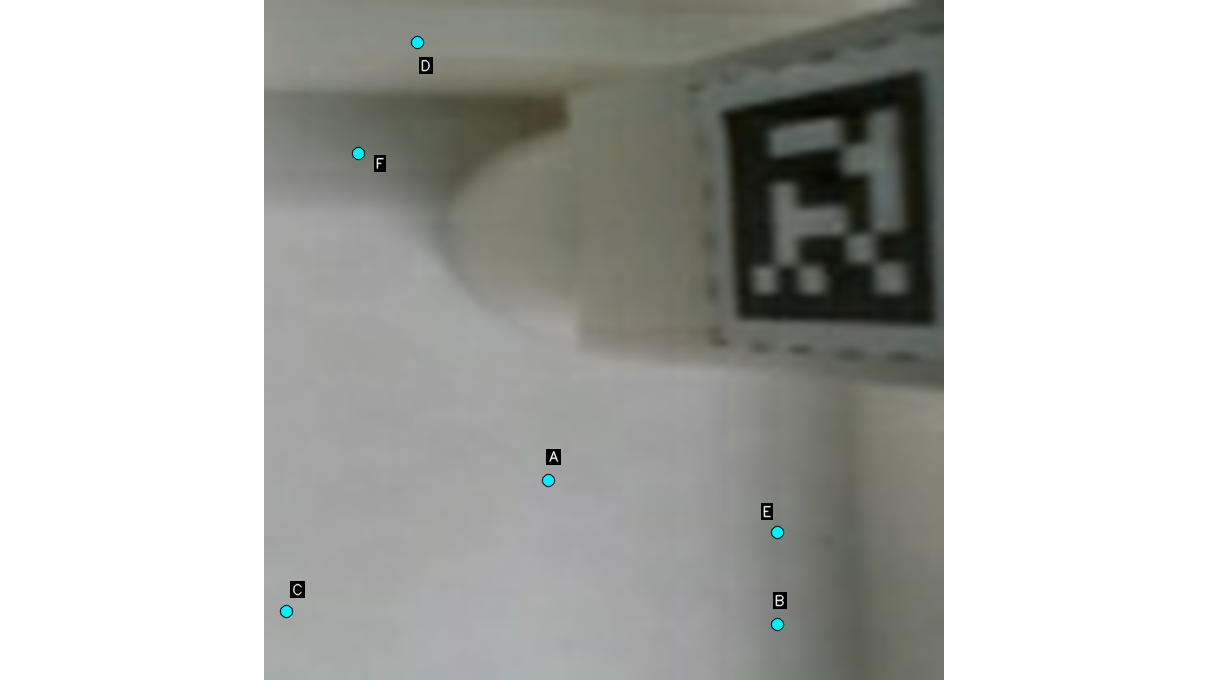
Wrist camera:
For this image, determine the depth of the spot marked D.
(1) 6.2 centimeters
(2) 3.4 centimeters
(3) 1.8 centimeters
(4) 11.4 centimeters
4
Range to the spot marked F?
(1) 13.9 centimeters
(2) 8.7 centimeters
1
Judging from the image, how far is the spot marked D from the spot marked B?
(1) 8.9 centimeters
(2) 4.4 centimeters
1
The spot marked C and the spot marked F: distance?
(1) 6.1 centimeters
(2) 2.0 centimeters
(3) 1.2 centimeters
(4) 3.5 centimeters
1
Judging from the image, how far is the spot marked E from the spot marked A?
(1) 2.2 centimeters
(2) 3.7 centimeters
1
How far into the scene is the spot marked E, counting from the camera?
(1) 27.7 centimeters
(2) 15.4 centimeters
2
